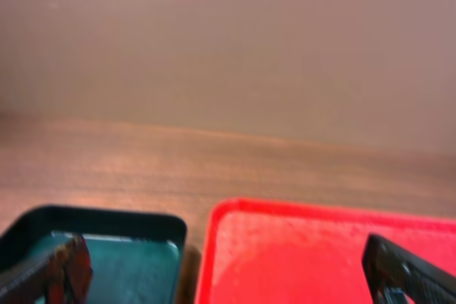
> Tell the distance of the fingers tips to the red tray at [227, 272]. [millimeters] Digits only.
231
